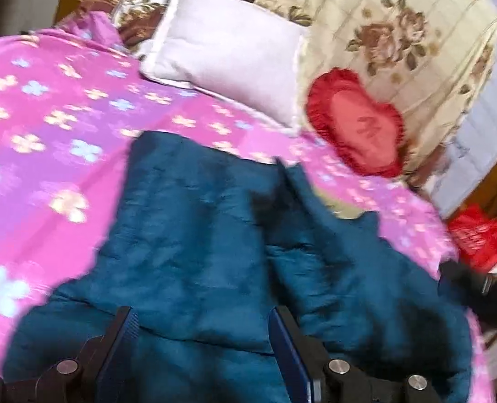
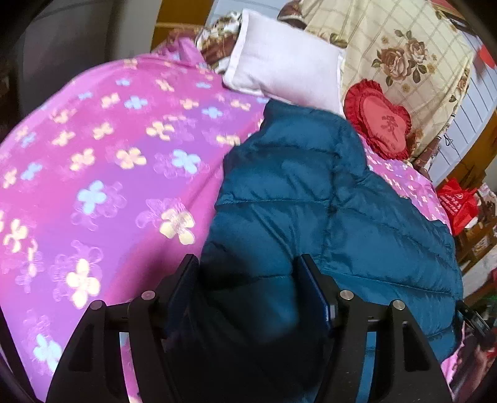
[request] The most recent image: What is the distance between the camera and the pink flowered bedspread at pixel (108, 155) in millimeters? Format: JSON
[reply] {"result_mm": 186}
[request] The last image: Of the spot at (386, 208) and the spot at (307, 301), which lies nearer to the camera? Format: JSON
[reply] {"result": "spot at (307, 301)"}
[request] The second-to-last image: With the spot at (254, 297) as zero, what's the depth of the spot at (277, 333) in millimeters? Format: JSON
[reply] {"result_mm": -99}
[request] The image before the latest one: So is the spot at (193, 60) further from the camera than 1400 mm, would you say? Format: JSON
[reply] {"result": false}
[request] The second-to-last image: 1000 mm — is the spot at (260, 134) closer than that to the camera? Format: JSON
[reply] {"result": true}
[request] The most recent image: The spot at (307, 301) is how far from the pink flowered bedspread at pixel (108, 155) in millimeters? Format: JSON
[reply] {"result_mm": 256}
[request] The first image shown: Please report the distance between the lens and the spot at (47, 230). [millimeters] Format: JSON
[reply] {"result_mm": 184}
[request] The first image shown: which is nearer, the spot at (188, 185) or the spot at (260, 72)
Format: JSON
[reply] {"result": "spot at (188, 185)"}
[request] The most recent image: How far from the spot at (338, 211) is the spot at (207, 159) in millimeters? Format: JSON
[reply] {"result_mm": 170}
